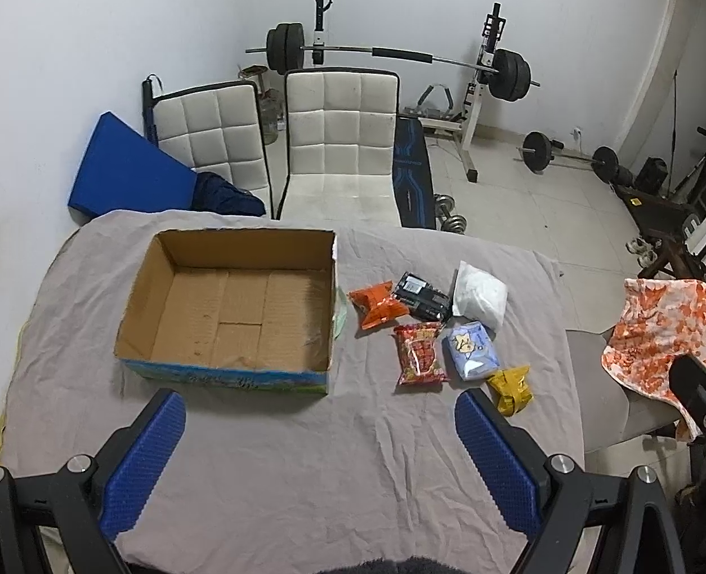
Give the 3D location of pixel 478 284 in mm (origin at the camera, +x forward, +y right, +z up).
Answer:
(604, 230, 5)

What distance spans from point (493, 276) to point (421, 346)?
8.14 inches

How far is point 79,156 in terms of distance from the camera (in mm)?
634

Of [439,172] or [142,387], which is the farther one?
[439,172]

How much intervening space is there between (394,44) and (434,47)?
0.256 m

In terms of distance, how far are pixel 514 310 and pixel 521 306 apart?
2.1 cm

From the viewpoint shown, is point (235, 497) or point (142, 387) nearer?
point (235, 497)

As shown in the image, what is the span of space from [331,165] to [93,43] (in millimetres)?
941

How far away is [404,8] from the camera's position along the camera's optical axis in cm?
156.6

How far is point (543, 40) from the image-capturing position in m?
1.611

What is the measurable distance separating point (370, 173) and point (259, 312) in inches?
34.39

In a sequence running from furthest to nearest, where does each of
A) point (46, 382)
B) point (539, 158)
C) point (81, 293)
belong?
point (539, 158) > point (81, 293) > point (46, 382)

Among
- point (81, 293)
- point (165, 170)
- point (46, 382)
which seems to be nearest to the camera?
point (46, 382)

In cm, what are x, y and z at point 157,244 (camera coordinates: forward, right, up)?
(55.5, -35.1, 7.8)

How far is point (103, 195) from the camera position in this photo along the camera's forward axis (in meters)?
0.702

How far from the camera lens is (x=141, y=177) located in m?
0.825

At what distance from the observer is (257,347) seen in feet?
1.839

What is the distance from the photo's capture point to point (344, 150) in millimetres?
1212

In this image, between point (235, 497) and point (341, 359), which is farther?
point (341, 359)

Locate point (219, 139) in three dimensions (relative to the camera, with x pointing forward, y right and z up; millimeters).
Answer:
(1044, -445, 508)

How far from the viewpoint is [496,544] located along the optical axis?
1.307 ft

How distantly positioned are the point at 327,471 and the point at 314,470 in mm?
19

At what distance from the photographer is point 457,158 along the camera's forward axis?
7.075 feet
